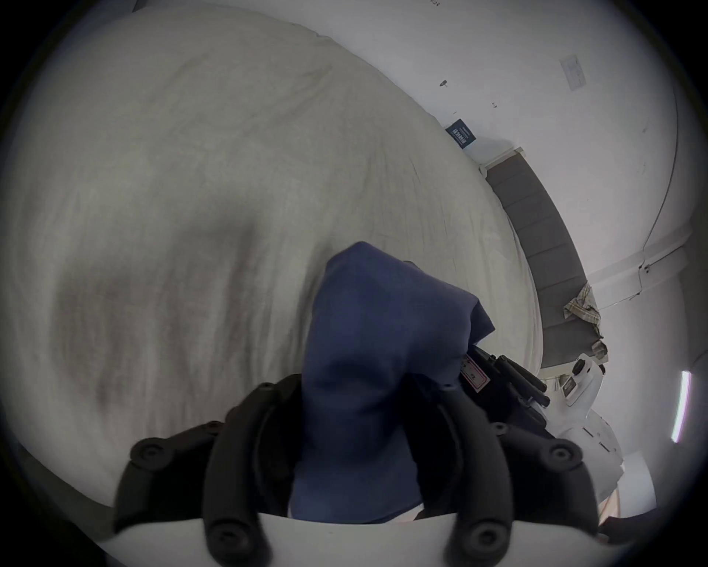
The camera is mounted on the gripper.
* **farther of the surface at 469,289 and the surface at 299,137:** surface at 469,289
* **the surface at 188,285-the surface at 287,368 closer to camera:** surface at 188,285
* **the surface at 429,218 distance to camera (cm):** 26.6
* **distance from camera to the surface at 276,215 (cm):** 12.4
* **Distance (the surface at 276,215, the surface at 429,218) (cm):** 21.4
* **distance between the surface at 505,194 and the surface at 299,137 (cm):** 117.5
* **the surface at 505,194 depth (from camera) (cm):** 87.2
